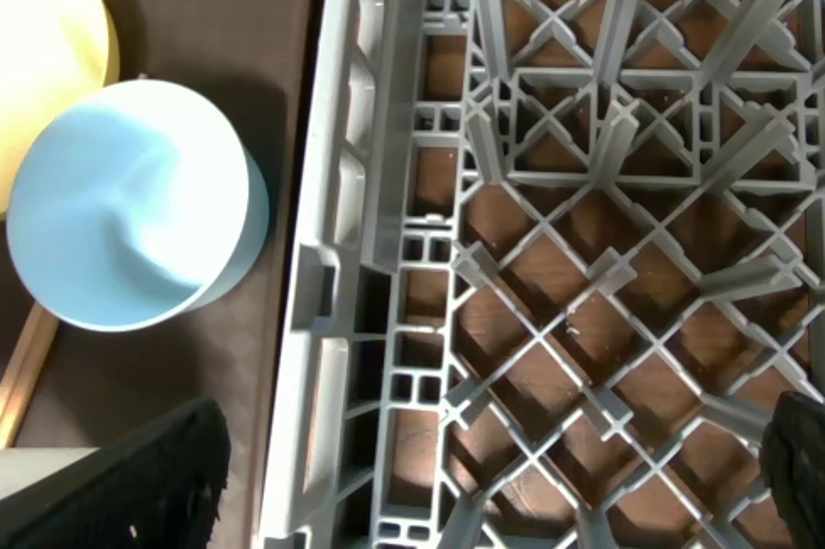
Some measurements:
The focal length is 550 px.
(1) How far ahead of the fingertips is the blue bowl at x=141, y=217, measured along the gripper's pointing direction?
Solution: 20.4 cm
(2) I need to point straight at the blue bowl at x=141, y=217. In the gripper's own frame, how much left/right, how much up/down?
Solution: left: 19.1 cm and down: 4.0 cm
